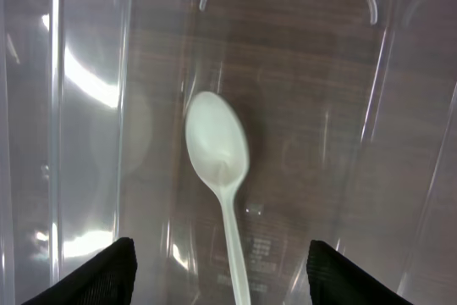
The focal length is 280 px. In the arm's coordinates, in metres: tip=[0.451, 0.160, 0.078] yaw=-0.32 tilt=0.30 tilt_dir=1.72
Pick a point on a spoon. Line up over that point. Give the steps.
Spoon: pixel (222, 165)
Spot straight below the gripper: (238, 187)
Error right in the image ≈ -0.010 m
Error up in the image ≈ 0.015 m
Image right, in the arm's axes = (cos(yaw), sin(yaw)) = (cos(-0.32), sin(-0.32)) = (0.949, -0.315)
Image up, in the arm's axes = (-sin(yaw), cos(yaw)) = (0.315, 0.949)
Move = error right × image right + error up × image up = -0.010 × (0.949, -0.315) + 0.015 × (0.315, 0.949) = (-0.005, 0.017) m
Goal = tip + move = (0.451, 0.160) + (-0.005, 0.017) = (0.446, 0.177) m
Distance to move = √((-0.005)² + 0.017²) = 0.018 m
Lined up already (within 0.02 m)? 0.018 < 0.02, so yes
